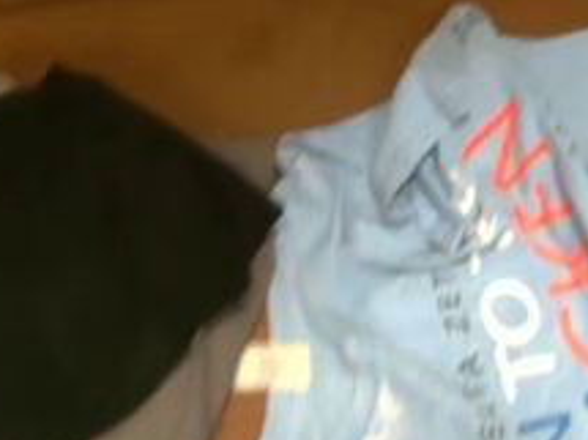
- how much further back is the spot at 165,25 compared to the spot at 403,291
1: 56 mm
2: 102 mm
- 2: 102 mm
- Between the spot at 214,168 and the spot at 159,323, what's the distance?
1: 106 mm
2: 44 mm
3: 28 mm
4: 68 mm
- 1: 106 mm
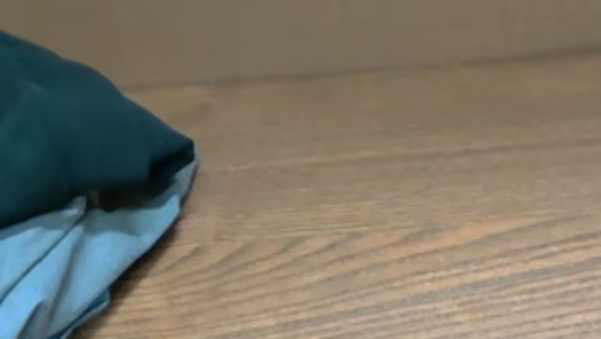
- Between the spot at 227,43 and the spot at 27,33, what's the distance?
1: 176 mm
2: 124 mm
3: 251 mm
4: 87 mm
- 1: 176 mm
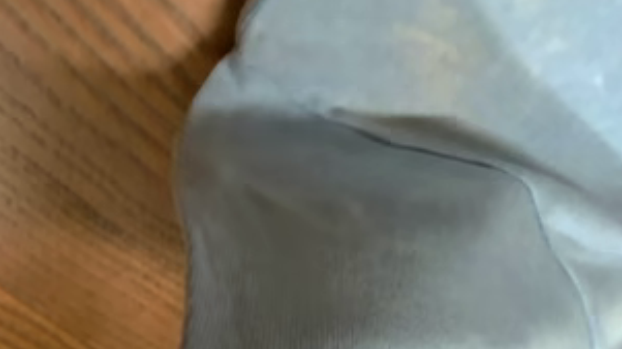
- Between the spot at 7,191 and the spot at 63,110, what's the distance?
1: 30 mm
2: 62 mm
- 1: 30 mm
